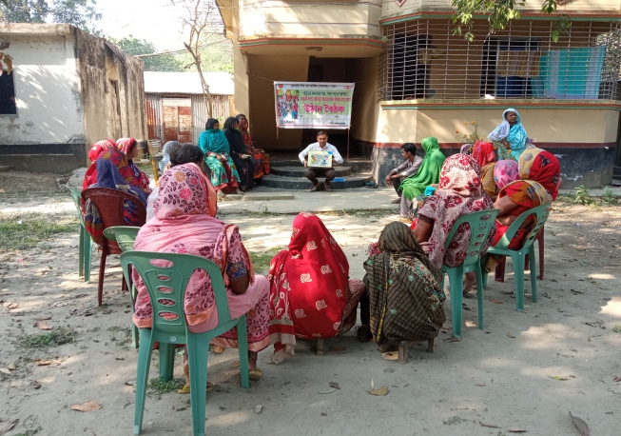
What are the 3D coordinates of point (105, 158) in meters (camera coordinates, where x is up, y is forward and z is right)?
(0.54, 4.50, -1.87)

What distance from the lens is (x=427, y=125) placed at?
9.98 m

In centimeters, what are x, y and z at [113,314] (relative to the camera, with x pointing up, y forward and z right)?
(-78, 399, -159)

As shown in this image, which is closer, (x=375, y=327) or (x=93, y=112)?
(x=375, y=327)

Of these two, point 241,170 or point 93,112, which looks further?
point 93,112

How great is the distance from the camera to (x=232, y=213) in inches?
314

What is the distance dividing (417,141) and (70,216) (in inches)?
256

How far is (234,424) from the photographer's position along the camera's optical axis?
258 centimetres

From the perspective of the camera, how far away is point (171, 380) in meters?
2.95

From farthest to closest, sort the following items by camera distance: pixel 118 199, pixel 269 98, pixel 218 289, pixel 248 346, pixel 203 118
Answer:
pixel 203 118, pixel 269 98, pixel 118 199, pixel 248 346, pixel 218 289

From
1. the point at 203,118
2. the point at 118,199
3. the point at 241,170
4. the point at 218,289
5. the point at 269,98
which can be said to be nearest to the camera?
the point at 218,289

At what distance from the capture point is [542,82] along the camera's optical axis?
409 inches

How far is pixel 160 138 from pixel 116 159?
19.4 meters

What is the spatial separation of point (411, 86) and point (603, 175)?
4431 mm

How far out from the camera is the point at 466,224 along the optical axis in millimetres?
3590

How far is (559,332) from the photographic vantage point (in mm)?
3691

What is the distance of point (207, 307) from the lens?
2441mm

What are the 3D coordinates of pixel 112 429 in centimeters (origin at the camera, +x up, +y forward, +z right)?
(-107, 251, -100)

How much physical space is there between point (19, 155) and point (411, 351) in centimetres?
1266

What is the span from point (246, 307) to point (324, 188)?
25.0 feet

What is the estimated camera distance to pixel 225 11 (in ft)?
39.1

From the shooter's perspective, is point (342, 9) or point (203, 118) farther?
point (203, 118)

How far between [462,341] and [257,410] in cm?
163
